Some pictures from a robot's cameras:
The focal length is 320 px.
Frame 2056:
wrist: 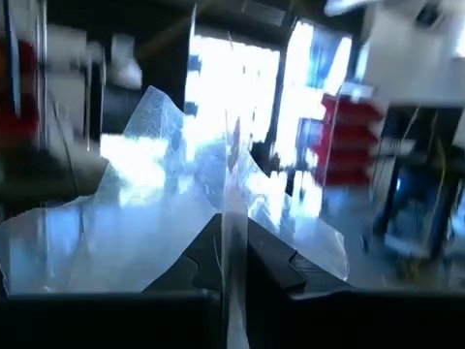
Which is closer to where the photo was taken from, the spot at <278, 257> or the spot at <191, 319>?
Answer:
the spot at <191, 319>
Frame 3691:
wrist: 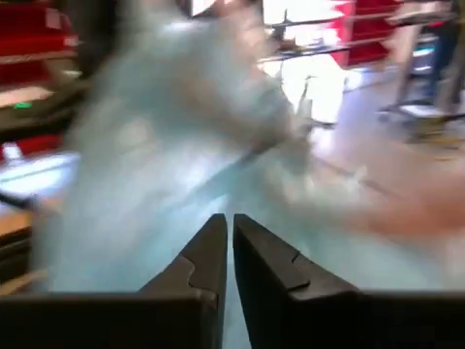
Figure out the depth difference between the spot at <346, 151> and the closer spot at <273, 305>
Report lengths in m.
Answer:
2.732 m
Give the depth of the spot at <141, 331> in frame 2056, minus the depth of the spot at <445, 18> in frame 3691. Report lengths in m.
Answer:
-2.816 m
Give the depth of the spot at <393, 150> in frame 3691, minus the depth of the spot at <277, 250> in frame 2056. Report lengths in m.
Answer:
2.718 m
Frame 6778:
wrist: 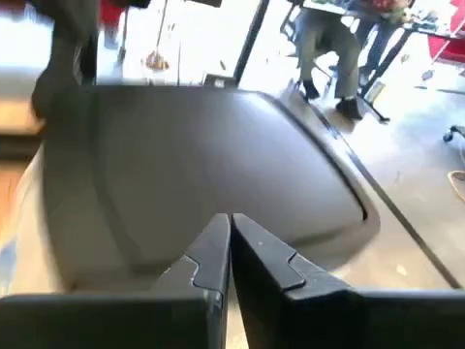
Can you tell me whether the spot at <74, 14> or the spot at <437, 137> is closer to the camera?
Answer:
the spot at <74, 14>
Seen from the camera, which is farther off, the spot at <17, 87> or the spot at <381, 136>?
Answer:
the spot at <381, 136>
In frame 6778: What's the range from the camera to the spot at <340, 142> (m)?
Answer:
2.398 m
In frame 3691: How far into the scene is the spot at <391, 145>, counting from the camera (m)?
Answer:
2.873 m
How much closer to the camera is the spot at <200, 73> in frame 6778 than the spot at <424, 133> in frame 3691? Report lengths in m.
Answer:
0.738 m
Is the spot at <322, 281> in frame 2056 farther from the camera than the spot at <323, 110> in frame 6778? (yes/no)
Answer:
no
